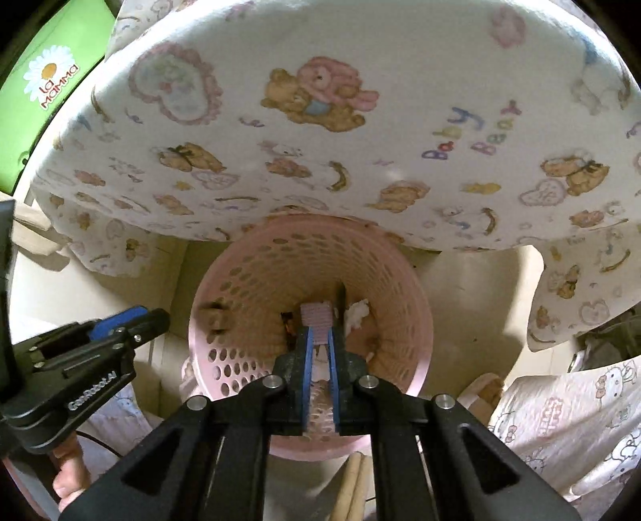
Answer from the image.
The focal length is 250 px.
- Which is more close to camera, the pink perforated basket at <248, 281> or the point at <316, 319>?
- the pink perforated basket
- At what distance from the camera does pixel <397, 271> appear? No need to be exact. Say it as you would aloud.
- two hundred eighteen millimetres
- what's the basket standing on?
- A pale, cream-coloured floor.
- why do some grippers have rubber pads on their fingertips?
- Rubber adds friction and a bit of give, so objects are less likely to slip or get damaged.
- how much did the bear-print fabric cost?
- Can't tell the price from a photo.
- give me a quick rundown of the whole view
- A black two-jaw gripper reaches in from the bottom, over a pink basket with holes in its sides and a few small items inside. White fabric printed with cartoon bears hangs across the top, with more printed cloth at the right. There's a green item with a daisy on it at top left and part of a hand at lower left.
